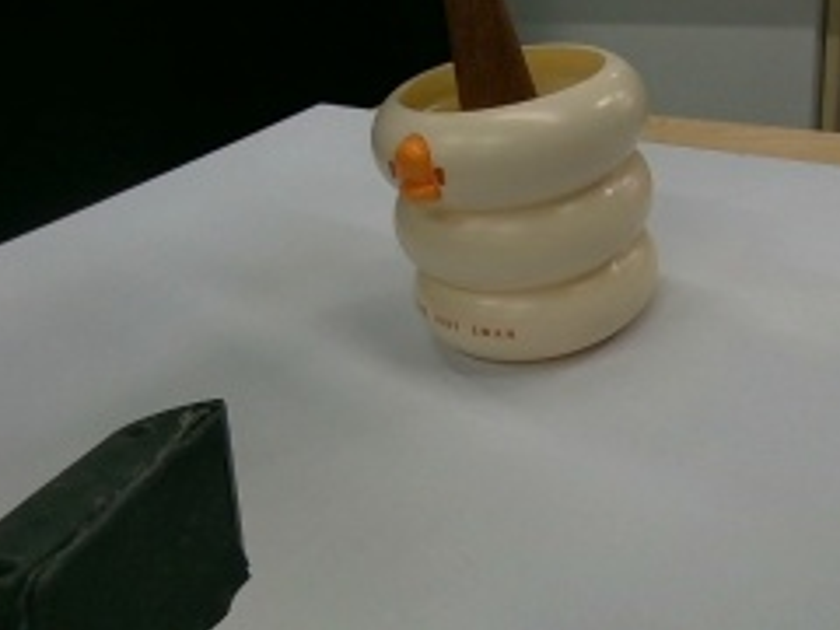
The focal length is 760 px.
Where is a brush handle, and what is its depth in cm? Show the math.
Location: (495, 82)
Edges: (448, 38), (513, 26)
Apparent span = √((513 − 448)² + (38 − 26)²) = 66 px
Actual span ≈ 2.4 cm
Depth = focal length × actual span / apparent span = 760 × 2.4 / 66 = 27.6 cm
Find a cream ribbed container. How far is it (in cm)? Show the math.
Location: (519, 180)
Edges: (505, 105), (559, 355)
Apparent span = √((559 − 505)² + (355 − 105)²) = 256 px
Actual span ≈ 9.3 cm
Depth = focal length × actual span / apparent span = 760 × 9.3 / 256 = 27.6 cm
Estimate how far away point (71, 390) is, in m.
0.345
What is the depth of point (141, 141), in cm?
87.7
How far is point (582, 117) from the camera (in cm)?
25.1
